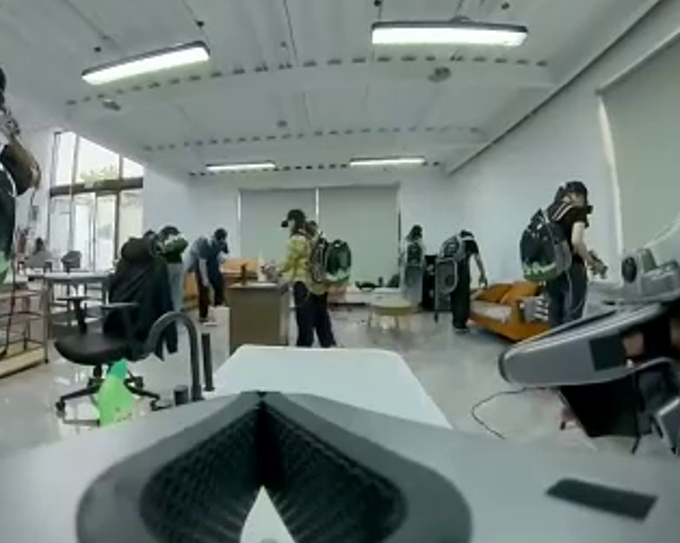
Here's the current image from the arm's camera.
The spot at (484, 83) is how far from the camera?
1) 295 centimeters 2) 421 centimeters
1) 295 centimeters
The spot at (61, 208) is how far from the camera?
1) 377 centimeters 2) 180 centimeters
1) 377 centimeters
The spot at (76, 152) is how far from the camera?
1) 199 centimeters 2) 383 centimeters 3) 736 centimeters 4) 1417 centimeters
2) 383 centimeters
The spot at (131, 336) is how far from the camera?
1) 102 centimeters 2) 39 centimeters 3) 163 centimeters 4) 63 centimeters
3) 163 centimeters
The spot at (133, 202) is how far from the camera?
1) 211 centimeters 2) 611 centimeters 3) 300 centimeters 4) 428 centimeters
4) 428 centimeters
